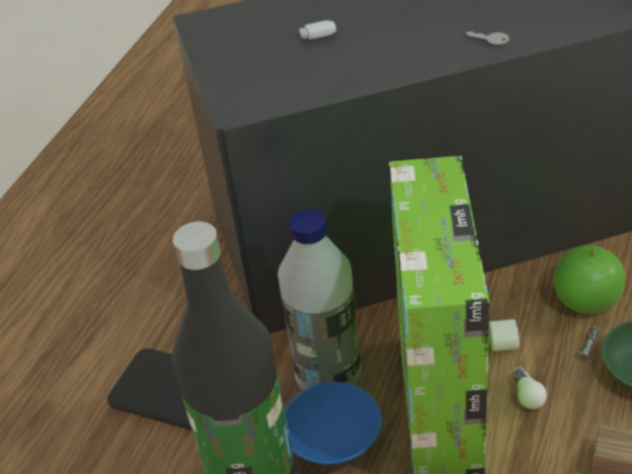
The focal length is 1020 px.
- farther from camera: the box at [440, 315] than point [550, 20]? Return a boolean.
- false
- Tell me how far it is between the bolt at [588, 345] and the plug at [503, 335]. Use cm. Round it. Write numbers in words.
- eight centimetres
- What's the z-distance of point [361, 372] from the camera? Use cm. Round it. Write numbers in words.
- ninety-eight centimetres
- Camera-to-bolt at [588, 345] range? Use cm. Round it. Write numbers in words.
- ninety-seven centimetres
